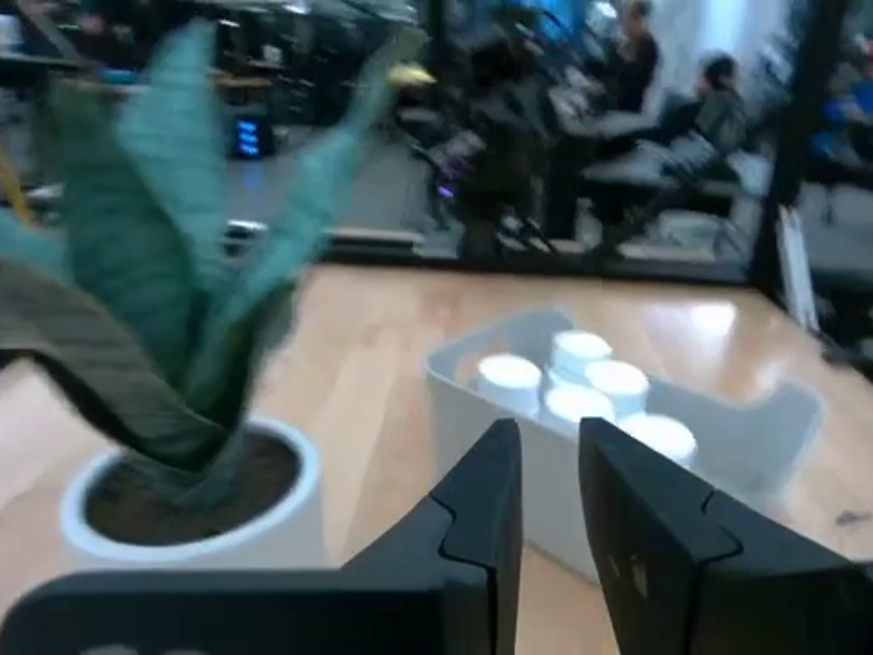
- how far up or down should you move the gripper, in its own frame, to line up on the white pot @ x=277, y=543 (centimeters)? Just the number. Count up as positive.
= -9.8
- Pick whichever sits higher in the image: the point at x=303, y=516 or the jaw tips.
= the jaw tips
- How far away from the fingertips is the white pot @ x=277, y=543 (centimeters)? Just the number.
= 16.1
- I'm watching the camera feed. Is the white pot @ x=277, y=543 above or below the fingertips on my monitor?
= below
